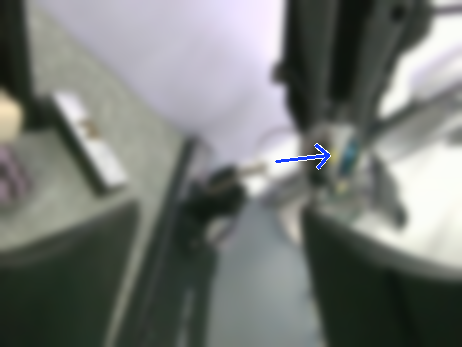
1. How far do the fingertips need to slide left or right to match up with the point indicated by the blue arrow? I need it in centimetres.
It's 4.2 centimetres right.
